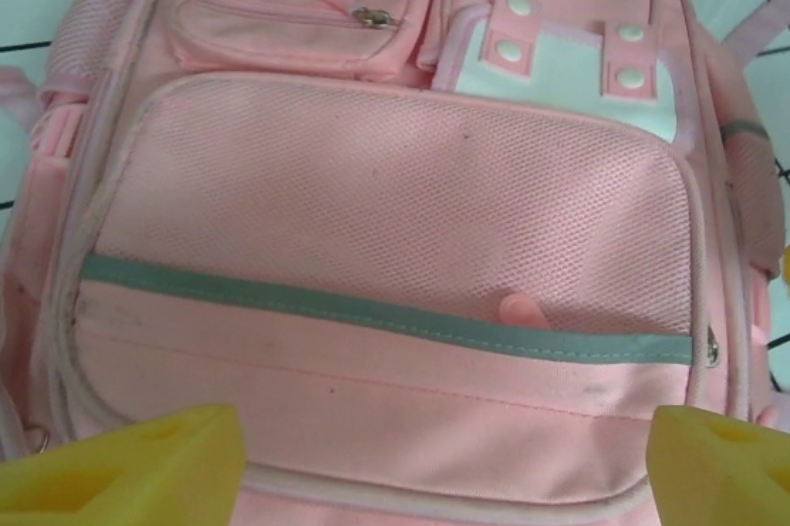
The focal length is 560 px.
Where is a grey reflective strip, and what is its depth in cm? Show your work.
Location: (546, 344)
Endpoints: (83, 275), (691, 358)
Size in the image = sqrt((691 - 83)^2 + (358 - 275)^2) = 614 px
Real size: about 20.5 cm
Distance from the camera = focal length * real size / size in the image = 560 * 20.5 / 614 = 18.7 cm
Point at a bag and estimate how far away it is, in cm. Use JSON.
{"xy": [438, 255], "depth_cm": 19.7}
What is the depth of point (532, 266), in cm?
20.2
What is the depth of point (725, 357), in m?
0.202
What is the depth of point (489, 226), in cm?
20.6
